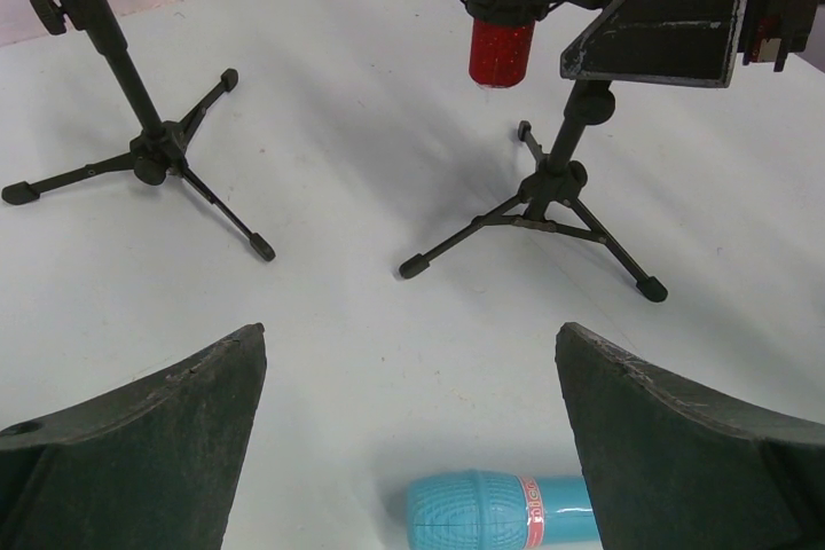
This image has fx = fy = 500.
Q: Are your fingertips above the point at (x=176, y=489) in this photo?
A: yes
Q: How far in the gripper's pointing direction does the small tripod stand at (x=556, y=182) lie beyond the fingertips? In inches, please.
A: 7.6
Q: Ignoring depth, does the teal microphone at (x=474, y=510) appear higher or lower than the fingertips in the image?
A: lower
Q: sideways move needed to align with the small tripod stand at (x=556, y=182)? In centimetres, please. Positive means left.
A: -10.1
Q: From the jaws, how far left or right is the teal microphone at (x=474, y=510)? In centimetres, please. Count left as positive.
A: -3.2
